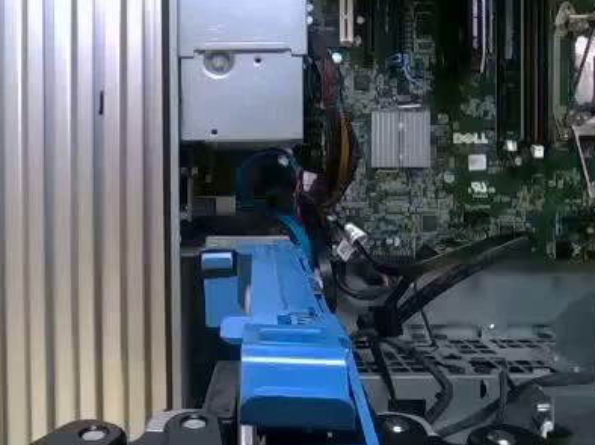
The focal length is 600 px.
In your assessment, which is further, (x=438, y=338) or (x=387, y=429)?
(x=438, y=338)

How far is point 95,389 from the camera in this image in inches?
18.36

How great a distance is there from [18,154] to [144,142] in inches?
3.92

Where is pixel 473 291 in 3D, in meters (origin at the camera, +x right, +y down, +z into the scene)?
(0.136, 0.054, 0.484)

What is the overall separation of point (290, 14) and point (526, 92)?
0.223 meters

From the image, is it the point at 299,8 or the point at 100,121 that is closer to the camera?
the point at 299,8

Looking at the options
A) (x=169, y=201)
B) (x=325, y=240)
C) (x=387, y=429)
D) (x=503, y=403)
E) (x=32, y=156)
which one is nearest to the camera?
(x=387, y=429)

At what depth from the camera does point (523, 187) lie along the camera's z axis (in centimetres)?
46.8

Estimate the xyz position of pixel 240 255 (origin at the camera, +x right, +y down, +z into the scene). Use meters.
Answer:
(-0.031, 0.018, 0.318)

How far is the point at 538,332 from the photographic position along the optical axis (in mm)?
492

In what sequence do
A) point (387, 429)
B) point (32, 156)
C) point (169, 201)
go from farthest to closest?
point (32, 156), point (169, 201), point (387, 429)

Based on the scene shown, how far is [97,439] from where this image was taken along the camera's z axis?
0.101m

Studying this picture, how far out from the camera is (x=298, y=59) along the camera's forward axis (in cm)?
30.2

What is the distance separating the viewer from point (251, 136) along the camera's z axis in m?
0.303

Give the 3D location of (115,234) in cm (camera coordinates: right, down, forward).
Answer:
(-14.4, 1.0, 45.9)

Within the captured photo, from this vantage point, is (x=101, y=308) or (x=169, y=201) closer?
(x=169, y=201)

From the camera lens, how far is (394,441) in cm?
11.0

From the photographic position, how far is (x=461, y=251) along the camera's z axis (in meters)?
0.466

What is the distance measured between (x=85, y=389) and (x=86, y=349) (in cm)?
3.3

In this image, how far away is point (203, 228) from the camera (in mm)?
351

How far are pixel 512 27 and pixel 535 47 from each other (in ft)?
0.083

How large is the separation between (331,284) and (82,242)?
21.5 centimetres

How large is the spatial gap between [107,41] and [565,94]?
350 millimetres
